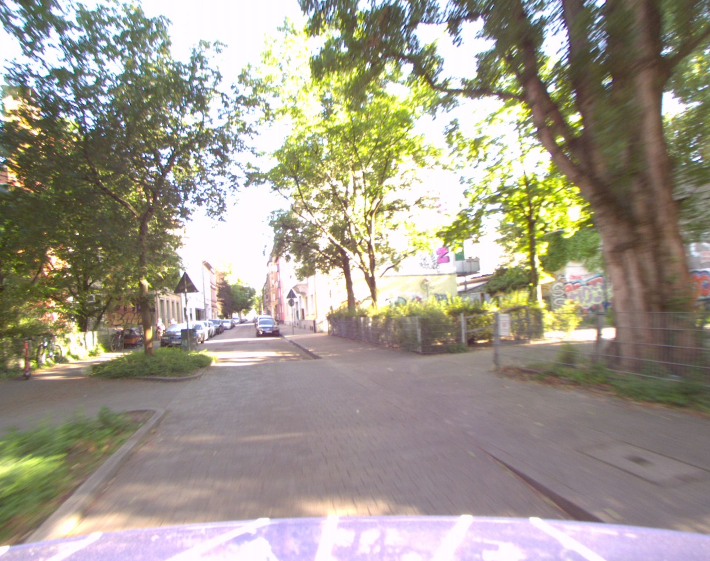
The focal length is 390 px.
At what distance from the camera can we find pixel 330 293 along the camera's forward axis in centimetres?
2542

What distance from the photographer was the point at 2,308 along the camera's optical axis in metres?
13.8

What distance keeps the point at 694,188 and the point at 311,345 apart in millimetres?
15607

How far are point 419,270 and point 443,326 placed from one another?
19.3 metres

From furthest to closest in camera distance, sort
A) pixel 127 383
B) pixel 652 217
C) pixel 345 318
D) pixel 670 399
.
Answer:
pixel 345 318, pixel 127 383, pixel 652 217, pixel 670 399

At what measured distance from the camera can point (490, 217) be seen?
1440cm

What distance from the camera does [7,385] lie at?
405 inches

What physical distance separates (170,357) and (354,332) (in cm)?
918

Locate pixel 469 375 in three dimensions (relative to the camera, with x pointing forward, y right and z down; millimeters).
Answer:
(8738, 2534, 2140)

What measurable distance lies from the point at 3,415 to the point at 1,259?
33.3 feet

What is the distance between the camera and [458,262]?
3257 centimetres

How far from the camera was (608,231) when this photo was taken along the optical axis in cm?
647

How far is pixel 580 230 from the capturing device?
7149mm

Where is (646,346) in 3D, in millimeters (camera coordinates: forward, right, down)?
(6069, 4341, 1018)

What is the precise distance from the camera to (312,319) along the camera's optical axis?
32.0 metres

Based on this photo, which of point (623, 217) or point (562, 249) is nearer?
point (623, 217)

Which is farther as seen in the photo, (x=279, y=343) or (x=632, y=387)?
(x=279, y=343)

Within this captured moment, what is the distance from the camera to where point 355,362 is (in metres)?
12.2

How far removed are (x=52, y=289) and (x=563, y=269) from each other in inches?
974

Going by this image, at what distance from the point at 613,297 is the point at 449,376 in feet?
11.5

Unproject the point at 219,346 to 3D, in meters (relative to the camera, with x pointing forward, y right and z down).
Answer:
(22.57, -7.99, 3.95)

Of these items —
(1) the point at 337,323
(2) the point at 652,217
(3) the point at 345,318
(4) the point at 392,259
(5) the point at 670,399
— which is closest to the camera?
(5) the point at 670,399

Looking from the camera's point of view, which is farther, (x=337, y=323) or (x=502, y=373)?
(x=337, y=323)
